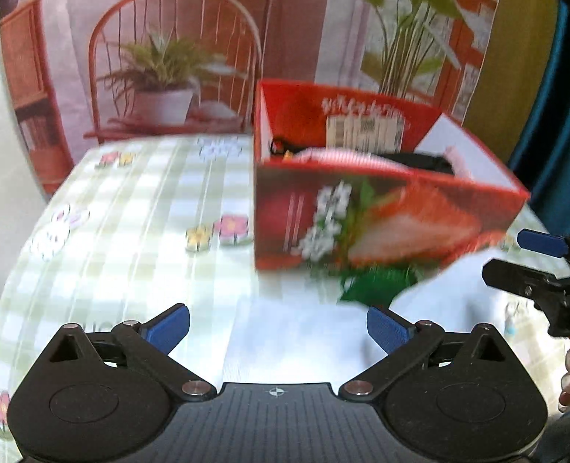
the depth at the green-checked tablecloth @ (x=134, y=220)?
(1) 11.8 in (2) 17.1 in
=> 1
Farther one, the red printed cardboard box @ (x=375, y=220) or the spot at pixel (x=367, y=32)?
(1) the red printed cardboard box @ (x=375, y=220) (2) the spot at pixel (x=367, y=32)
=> 2
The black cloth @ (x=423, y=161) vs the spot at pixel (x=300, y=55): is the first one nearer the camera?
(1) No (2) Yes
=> 2
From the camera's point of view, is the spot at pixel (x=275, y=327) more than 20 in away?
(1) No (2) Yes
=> 1
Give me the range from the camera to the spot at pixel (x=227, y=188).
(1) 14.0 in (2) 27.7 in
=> 1
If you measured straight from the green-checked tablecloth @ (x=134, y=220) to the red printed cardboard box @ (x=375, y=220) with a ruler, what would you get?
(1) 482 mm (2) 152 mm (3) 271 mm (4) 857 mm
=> 3
